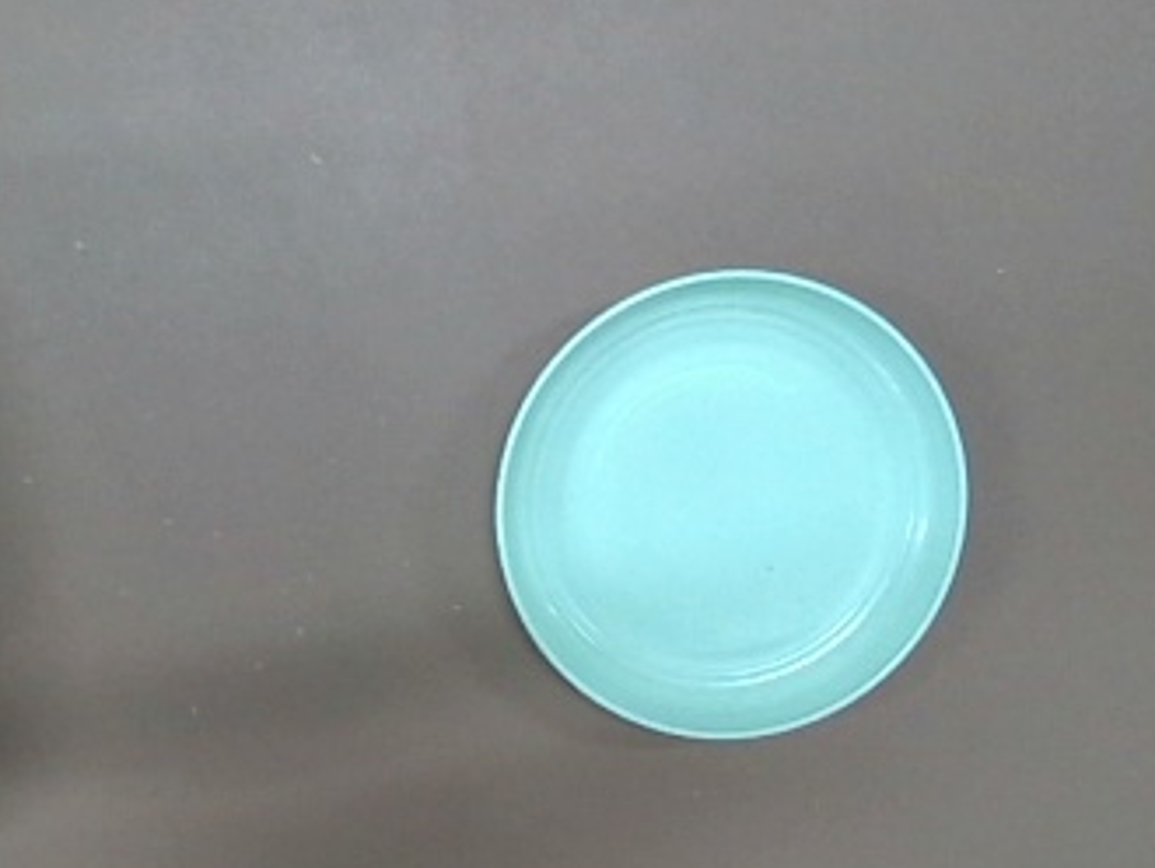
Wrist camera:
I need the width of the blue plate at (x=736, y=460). roughly 19.8 cm
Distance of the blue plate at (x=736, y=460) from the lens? roughly 58.5 cm
